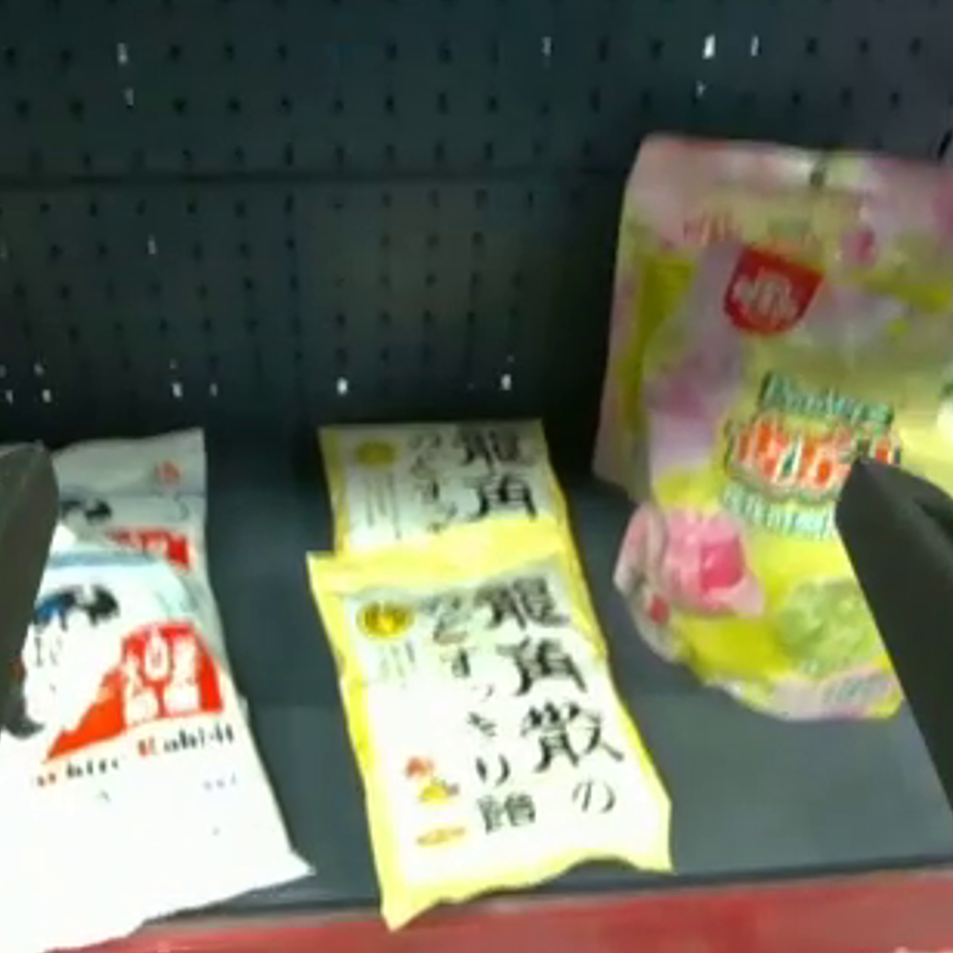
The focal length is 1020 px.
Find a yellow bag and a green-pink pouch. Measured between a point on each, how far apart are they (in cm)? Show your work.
Yellow bag: pixel (490, 685), depth ~ 39.5 cm
Green-pink pouch: pixel (784, 391), depth ~ 35.6 cm
Gap in the image plane ~ 14.7 cm
Depth gap = 39.5 - 35.6 = 3.9 cm
Distance = sqrt(gap in the image plane**2 + depth gap**2) = sqrt(14.7**2 + 3.9**2) = 15.2 cm
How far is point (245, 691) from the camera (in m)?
0.417
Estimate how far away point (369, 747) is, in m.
0.384
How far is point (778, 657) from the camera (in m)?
0.399
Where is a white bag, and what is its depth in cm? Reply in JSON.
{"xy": [119, 700], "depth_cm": 36.1}
